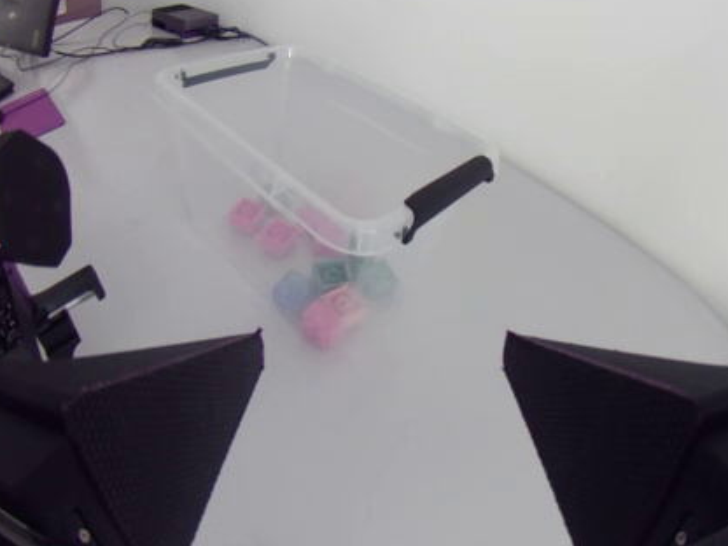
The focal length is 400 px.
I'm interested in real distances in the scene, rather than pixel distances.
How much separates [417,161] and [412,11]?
47.5 cm

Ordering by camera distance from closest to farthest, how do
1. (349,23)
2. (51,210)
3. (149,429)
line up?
(149,429)
(51,210)
(349,23)

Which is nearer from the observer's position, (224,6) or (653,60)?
(653,60)

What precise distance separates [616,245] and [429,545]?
0.56m

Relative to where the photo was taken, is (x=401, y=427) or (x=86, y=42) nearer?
(x=401, y=427)

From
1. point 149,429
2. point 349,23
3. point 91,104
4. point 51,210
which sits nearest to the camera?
point 149,429

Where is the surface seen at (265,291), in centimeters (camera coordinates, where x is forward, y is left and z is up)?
(38.2, 9.7, -1.9)

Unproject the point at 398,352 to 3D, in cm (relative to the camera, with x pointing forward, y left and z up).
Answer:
(37.2, -3.2, -7.6)

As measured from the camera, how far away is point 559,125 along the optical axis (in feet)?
1.93

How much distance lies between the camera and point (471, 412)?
0.34 m

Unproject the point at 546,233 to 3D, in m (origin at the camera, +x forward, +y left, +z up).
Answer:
(0.551, -0.274, 0.056)

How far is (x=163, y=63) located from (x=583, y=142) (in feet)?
2.92

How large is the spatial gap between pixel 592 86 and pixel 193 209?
0.61 metres

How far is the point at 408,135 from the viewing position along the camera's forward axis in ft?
1.18

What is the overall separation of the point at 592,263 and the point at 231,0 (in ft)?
3.64

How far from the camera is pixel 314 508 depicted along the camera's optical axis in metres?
0.26

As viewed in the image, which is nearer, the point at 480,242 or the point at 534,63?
the point at 480,242

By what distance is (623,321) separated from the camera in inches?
17.86

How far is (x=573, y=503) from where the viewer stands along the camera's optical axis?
0.06 m

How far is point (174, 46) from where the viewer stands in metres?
0.82

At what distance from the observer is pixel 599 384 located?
59 millimetres

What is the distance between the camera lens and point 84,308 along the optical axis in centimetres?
32.5

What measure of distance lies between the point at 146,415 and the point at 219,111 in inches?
15.93
